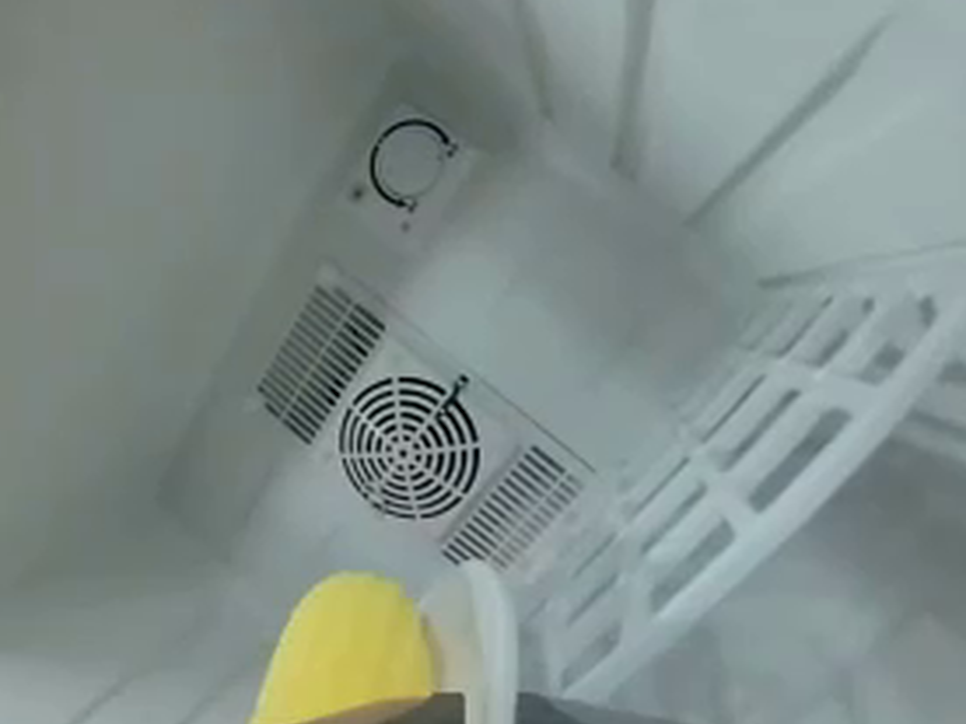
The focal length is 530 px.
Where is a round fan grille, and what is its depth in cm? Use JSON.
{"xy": [407, 431], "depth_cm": 28.0}
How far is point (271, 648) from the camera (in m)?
0.319
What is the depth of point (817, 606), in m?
0.252
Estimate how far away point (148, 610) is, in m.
0.279
